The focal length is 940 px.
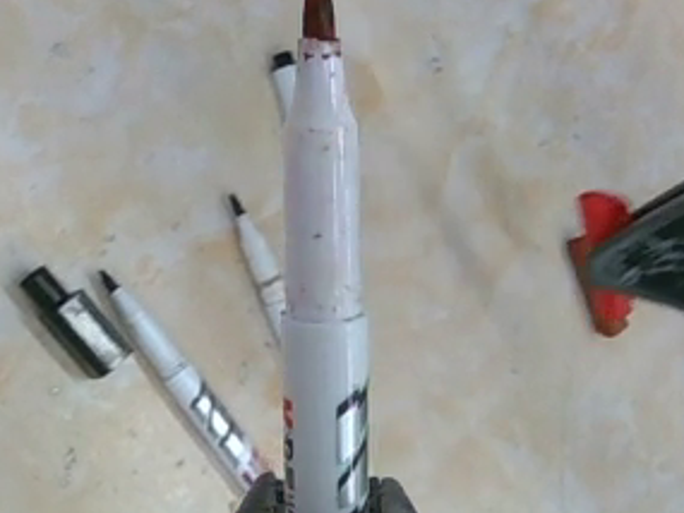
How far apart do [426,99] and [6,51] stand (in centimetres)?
15.1

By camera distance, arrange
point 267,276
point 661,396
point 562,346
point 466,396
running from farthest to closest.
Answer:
point 661,396, point 562,346, point 466,396, point 267,276

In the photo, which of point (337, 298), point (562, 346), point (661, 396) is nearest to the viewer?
point (337, 298)

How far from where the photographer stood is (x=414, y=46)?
1.162 feet

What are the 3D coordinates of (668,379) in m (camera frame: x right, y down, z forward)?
(0.144, 0.055, 0.412)

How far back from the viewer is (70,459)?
0.257 meters

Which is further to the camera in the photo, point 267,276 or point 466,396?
point 466,396

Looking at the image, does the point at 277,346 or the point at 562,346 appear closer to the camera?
the point at 277,346

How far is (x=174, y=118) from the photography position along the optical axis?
29.3cm

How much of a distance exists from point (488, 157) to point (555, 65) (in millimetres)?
58

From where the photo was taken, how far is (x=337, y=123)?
9.9 centimetres

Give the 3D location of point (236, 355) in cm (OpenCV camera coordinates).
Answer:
(-3.3, 3.2, 29.2)

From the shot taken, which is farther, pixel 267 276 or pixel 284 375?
pixel 267 276

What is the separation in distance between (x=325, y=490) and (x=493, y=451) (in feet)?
0.832

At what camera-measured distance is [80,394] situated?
261 millimetres

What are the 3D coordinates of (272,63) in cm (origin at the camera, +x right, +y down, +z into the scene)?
(-2.3, -6.2, 31.6)

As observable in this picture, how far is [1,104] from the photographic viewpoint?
263mm

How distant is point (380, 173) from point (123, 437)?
0.131 meters

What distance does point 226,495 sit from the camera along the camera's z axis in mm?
282

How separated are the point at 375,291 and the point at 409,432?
0.051 meters

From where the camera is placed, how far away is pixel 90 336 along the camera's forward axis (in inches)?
10.06

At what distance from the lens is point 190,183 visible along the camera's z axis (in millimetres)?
292
